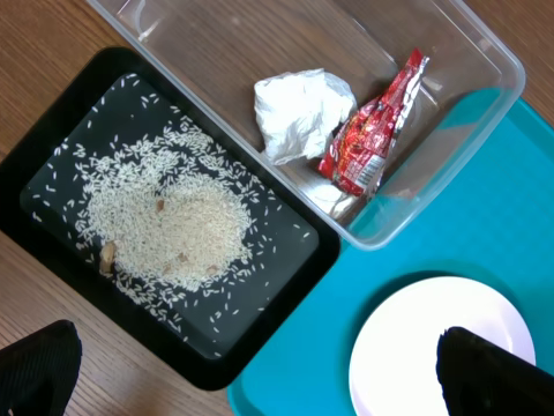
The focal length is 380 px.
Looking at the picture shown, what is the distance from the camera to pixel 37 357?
2.98 inches

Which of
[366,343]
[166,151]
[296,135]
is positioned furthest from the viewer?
[366,343]

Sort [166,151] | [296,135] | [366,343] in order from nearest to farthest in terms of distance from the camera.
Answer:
[296,135], [166,151], [366,343]

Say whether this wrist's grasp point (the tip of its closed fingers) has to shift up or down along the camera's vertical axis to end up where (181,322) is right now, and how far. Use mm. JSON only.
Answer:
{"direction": "down", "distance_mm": 77}

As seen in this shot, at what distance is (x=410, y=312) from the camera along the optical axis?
37.8 cm

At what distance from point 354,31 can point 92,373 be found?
0.419 metres

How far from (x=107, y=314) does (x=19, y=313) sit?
0.093m

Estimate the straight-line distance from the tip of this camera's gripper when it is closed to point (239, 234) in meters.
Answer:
0.267

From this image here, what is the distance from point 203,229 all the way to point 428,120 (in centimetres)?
24.4

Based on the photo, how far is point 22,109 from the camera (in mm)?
337

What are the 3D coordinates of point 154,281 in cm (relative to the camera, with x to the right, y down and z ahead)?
(-11.8, 7.0, 35.3)

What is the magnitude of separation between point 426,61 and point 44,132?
13.23 inches

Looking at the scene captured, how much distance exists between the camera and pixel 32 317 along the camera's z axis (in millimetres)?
345

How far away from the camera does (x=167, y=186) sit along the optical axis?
35.1cm

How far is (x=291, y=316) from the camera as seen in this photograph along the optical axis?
36.8 cm

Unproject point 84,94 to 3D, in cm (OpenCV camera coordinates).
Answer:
(-17.1, -10.1, 32.5)

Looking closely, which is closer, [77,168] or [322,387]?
[77,168]

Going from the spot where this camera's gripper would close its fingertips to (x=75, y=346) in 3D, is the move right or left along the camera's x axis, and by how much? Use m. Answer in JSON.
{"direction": "left", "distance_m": 0.046}

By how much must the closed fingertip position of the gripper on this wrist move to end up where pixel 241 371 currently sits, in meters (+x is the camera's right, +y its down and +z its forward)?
(-0.027, 0.115, 0.244)

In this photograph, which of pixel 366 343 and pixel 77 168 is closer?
pixel 77 168

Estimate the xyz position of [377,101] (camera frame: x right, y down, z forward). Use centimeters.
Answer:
(9.0, -9.5, 33.9)

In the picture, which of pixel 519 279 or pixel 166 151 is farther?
pixel 519 279

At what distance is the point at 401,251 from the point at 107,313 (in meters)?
0.286

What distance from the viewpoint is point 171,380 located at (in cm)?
36.2

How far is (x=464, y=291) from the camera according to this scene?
37.8 centimetres

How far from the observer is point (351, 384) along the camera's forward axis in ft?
1.205

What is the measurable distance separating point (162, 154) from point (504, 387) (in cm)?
32.7
